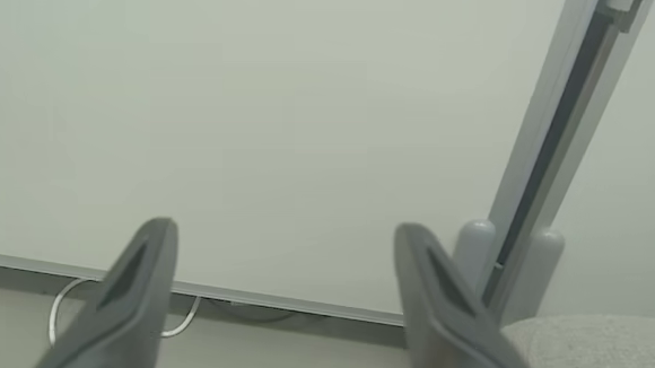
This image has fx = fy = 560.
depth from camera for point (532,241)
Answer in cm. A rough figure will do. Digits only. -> 66
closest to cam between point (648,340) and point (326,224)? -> point (648,340)
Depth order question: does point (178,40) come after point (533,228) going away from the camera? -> no
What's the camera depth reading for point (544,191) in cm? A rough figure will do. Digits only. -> 63
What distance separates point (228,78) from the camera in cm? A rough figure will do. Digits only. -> 58
